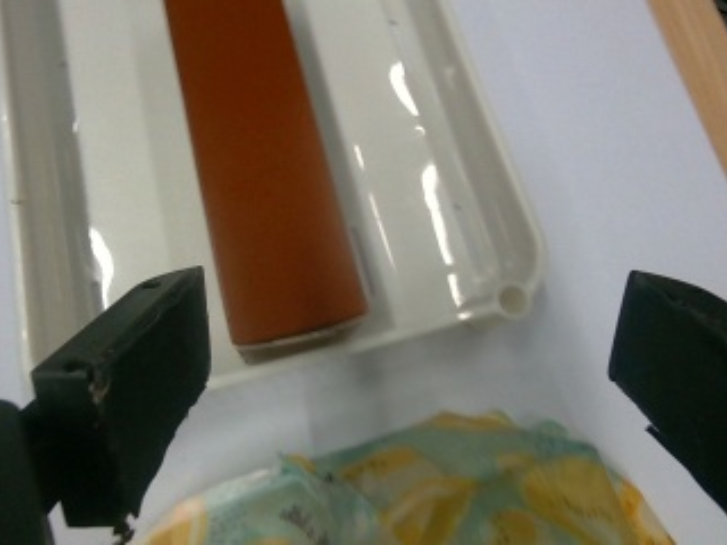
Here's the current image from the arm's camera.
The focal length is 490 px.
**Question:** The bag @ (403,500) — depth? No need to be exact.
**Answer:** About 14 centimeters.

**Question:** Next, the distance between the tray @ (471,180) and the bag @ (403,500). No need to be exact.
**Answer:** Close to 17 centimeters.

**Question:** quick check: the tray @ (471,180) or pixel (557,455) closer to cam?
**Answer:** Pixel (557,455) sits closer.

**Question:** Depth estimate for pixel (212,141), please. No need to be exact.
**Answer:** Somewhere near 18 centimeters.

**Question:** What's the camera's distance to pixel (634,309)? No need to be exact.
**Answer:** Looks like 9 centimeters.

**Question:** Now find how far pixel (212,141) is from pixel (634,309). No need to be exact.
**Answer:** They're about 15 centimeters apart.

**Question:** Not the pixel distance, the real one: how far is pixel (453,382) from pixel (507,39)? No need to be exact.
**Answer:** approx 20 centimeters

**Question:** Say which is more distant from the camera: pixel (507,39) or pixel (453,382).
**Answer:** Looks like pixel (507,39).

